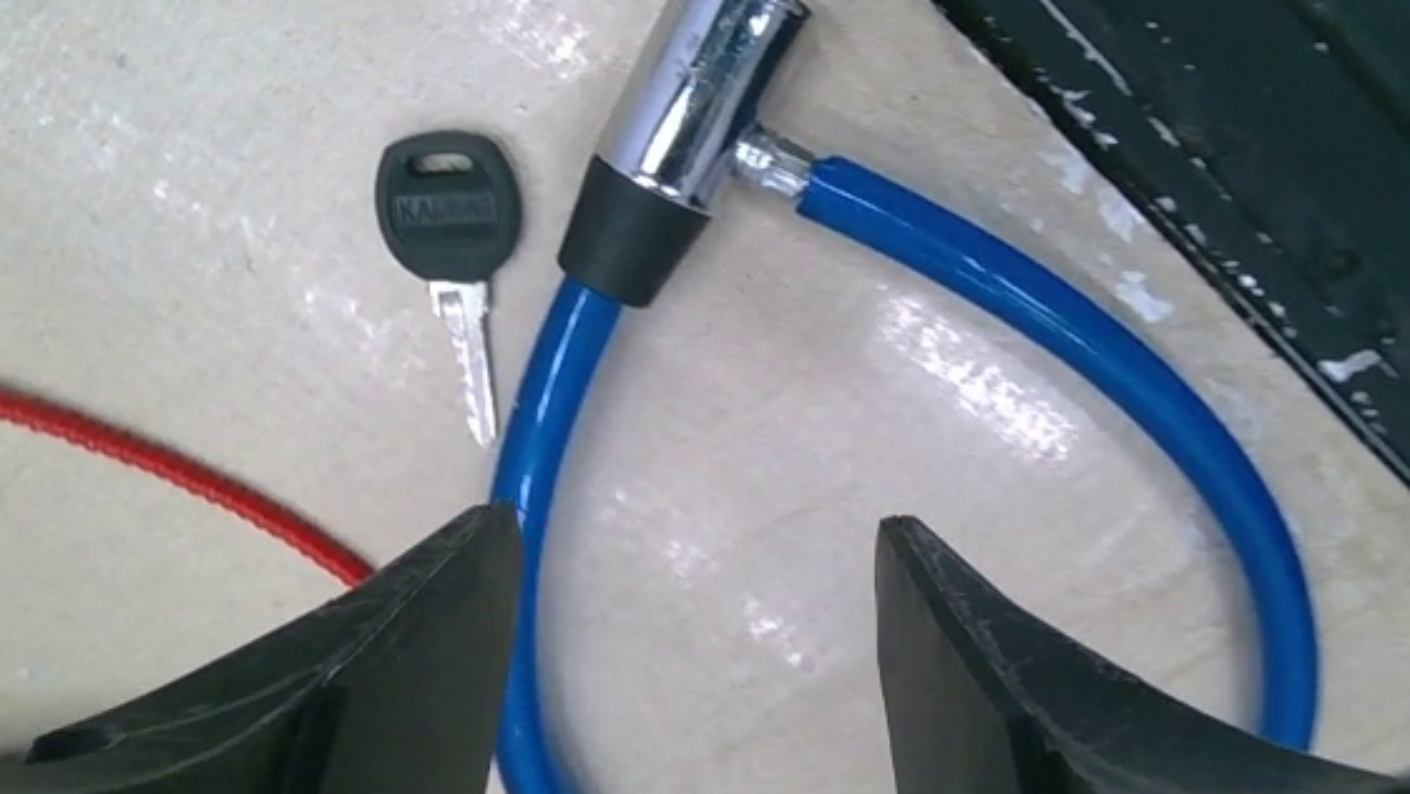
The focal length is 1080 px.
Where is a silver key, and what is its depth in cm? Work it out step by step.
Position in the image: (458, 297)
Endpoints: (458, 285), (468, 418)
Apparent span = sqrt((468 - 458)^2 + (418 - 285)^2) = 133 px
True span: about 2.8 cm
Depth = focal length * true span / apparent span = 1080 * 2.8 / 133 = 22.7 cm
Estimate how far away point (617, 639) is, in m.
0.239
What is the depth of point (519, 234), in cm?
21.1
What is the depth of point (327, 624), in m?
0.102
